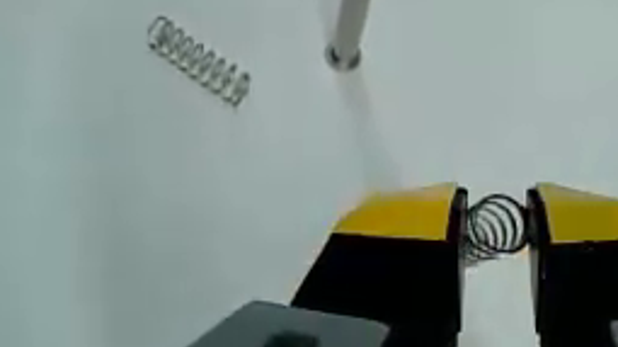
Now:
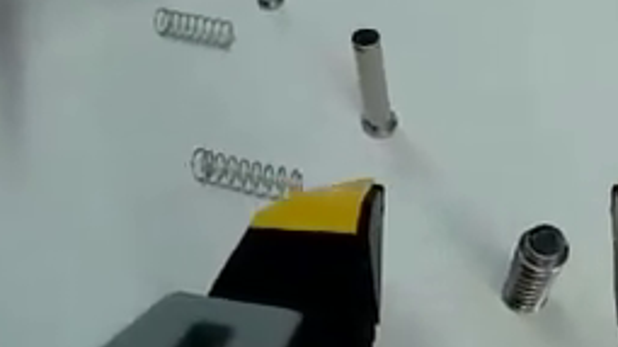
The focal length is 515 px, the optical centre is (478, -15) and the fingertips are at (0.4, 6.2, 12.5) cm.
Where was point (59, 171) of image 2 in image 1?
out of view
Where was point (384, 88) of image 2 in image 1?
[360, 27]
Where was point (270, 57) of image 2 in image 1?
out of view
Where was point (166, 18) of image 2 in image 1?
out of view
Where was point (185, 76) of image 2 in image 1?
out of view
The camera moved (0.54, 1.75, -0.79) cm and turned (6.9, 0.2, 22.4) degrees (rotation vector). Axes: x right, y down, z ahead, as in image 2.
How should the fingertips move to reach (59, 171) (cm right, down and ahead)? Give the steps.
Match in image 1: out of view, so can't triangulate
Depth by eye: about 18.5 cm
Right of the camera: about -21.6 cm
Down from the camera: about 9.5 cm
Offset = (right, down, depth) - fingertips = (-21.6, 9.5, 18.5) - (0.4, 6.2, 12.5) = (-22.0, 3.3, 6.0) cm
Would the fingertips close on that exact spot? no
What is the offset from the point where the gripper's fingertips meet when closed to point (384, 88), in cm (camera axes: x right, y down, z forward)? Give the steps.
Match in image 1: (360, 27)
Lens distortion: small
Corrected for the turn = (360, 27) rotated by (-6.9, -0.2, -22.4) degrees = (393, 132)
Parallax in y = 132 - 88 = 44 px
Pixels from centre = 132 - (-15) = 147 px
Depth = (focal length * move down - pixels from centre * move ahead) / parallax = (515 * 1.75 - 147 * (-0.79)) / 44 = (901.25 - (-116.13)) / 44 = 1017.38 / 44 = 23.1 cm
Right of the camera: about -4.4 cm
Down from the camera: about 4.8 cm
Offset = (right, down, depth) - fingertips = (-4.4, 4.8, 23.1) - (0.4, 6.2, 12.5) = (-4.8, -1.4, 10.6) cm
Would the fingertips close on that exact spot? no
